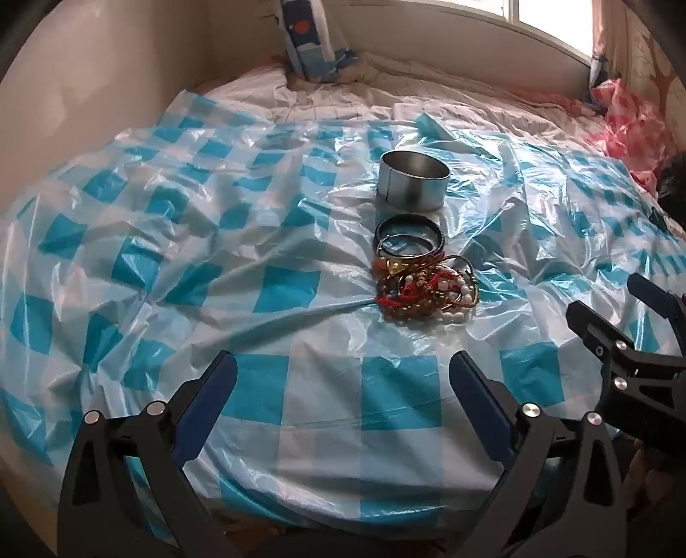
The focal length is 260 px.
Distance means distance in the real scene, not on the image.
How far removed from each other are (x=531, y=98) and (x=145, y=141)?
151.5 cm

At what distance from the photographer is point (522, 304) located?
0.771 feet

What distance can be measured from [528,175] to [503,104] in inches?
27.73

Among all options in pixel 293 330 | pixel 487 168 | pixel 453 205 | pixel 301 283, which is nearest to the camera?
pixel 293 330

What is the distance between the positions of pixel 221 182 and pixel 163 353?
282mm

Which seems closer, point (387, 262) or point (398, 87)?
point (387, 262)

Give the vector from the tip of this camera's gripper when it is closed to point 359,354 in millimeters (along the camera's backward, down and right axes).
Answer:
(-72, 24, 15)

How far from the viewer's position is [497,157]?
1.554 ft

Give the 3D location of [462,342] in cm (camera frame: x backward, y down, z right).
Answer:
(-20.2, 5.3, 10.3)

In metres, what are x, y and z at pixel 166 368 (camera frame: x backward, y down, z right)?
(-0.176, 0.074, -0.145)

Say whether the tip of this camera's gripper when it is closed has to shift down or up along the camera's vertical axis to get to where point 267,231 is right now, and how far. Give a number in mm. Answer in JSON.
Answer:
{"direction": "up", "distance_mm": 88}

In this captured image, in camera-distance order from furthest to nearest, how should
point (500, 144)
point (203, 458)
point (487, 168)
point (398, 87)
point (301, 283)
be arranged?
point (398, 87)
point (500, 144)
point (487, 168)
point (301, 283)
point (203, 458)

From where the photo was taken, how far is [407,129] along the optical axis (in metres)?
0.558

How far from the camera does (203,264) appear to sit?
0.857 feet

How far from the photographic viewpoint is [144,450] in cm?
4.4

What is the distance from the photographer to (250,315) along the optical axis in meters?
0.230

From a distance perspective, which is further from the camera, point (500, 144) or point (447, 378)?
point (500, 144)

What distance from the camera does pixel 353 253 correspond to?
0.289 m

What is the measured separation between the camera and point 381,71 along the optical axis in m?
0.838

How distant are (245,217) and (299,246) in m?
0.086

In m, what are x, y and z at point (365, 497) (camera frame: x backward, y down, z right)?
(-0.137, 0.151, 0.017)

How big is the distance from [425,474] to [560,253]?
348 millimetres

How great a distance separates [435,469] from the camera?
142mm

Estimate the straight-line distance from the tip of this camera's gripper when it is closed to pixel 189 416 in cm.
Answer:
8.1

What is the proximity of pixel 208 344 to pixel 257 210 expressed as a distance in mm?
175

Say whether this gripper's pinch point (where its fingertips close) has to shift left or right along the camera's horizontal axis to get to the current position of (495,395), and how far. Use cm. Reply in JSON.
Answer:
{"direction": "right", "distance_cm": 5.4}
